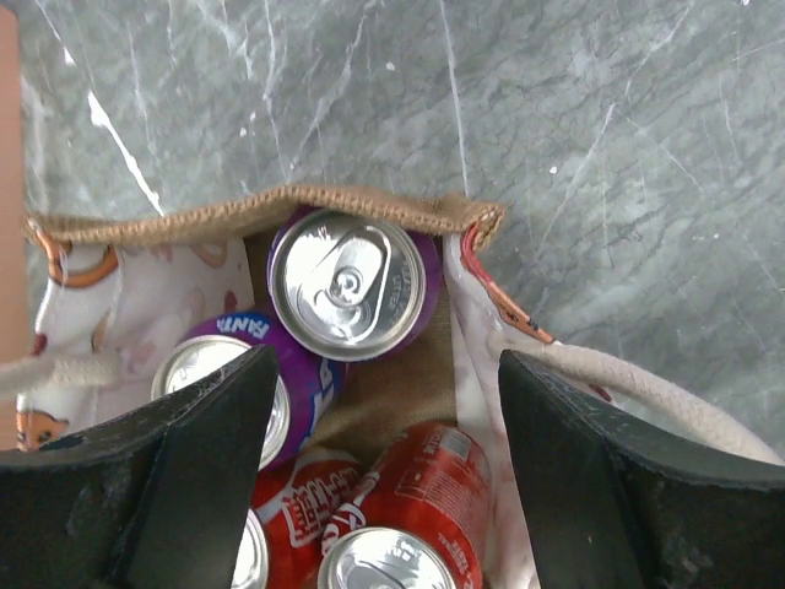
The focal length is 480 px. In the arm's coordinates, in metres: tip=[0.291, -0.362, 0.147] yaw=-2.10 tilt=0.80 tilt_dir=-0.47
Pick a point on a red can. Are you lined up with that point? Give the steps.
Red can: pixel (410, 527)
Spot straight below the gripper: (399, 348)
Gap right in the picture ≈ 0.004 m
Gap up in the picture ≈ -0.066 m
Picture right, in the arm's axes = (cos(yaw), sin(yaw)) = (cos(-2.10), sin(-2.10)) = (-0.505, -0.863)
Picture up, in the arm's axes = (-sin(yaw), cos(yaw)) = (0.863, -0.505)
Move = gap right * picture right + gap up * picture up = 0.004 * (-0.505, -0.863) + (-0.066) * (0.863, -0.505) = (-0.059, 0.030) m
Target = tip + move = (0.291, -0.362) + (-0.059, 0.030) = (0.232, -0.332) m
Length of the move = sqrt((-0.059)^2 + 0.030^2) = 0.066 m
Lined up (within 0.02 m)? 0.066 >= 0.02, so no
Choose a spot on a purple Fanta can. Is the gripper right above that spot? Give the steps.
Purple Fanta can: pixel (312, 379)
Spot straight below the gripper: (399, 348)
Gap right in the picture ≈ -0.034 m
Gap up in the picture ≈ -0.014 m
Picture right, in the arm's axes = (cos(yaw), sin(yaw)) = (cos(-2.10), sin(-2.10)) = (-0.505, -0.863)
Picture up, in the arm's axes = (-sin(yaw), cos(yaw)) = (0.863, -0.505)
Move = gap right * picture right + gap up * picture up = -0.034 * (-0.505, -0.863) + (-0.014) * (0.863, -0.505) = (0.005, 0.036) m
Target = tip + move = (0.291, -0.362) + (0.005, 0.036) = (0.296, -0.326) m
Length of the move = sqrt(0.005^2 + 0.036^2) = 0.036 m
Lined up (within 0.02 m)? 0.036 >= 0.02, so no
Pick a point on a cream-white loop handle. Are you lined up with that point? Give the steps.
Cream-white loop handle: pixel (28, 374)
Spot straight below the gripper: (399, 348)
Gap right in the picture ≈ -0.104 m
Gap up in the picture ≈ -0.002 m
Picture right, in the arm's axes = (cos(yaw), sin(yaw)) = (cos(-2.10), sin(-2.10)) = (-0.505, -0.863)
Picture up, in the arm's axes = (-sin(yaw), cos(yaw)) = (0.863, -0.505)
Move = gap right * picture right + gap up * picture up = -0.104 * (-0.505, -0.863) + (-0.002) * (0.863, -0.505) = (0.051, 0.091) m
Target = tip + move = (0.291, -0.362) + (0.051, 0.091) = (0.342, -0.271) m
Length of the move = sqrt(0.051^2 + 0.091^2) = 0.104 m
Lined up (within 0.02 m)? 0.104 >= 0.02, so no
